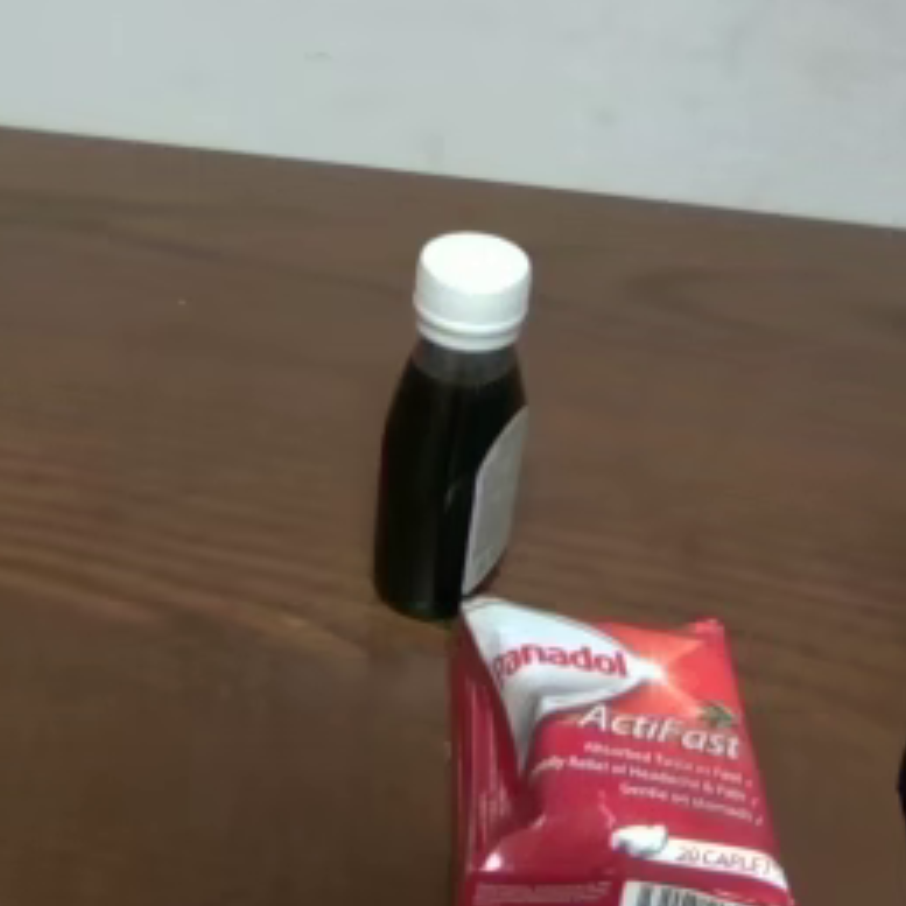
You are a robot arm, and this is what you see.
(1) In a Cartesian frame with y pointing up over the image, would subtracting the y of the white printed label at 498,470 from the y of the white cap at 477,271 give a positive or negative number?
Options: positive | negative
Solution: positive
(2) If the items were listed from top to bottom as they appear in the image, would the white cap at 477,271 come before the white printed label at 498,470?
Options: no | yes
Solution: yes
